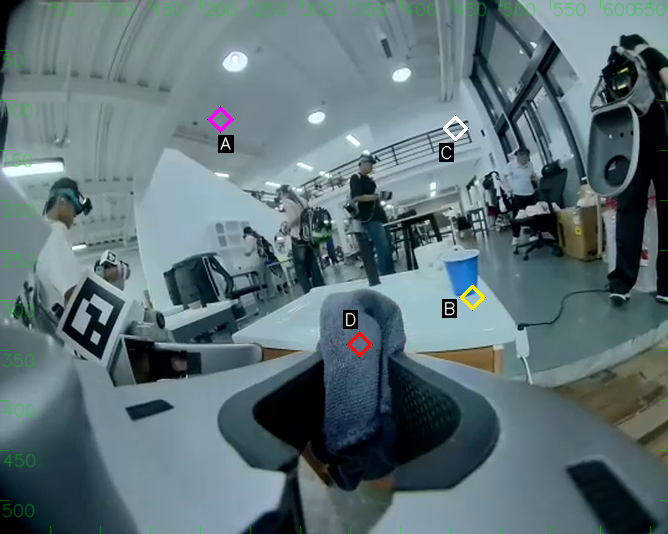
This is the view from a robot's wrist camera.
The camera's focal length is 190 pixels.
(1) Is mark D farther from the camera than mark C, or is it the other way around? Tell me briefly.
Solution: The more distant is mark C.
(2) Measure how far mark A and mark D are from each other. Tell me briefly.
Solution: Just about 6.20 m.
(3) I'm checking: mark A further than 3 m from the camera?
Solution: yes
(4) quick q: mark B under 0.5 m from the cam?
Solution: yes
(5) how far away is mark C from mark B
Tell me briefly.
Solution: approx 6.24 m
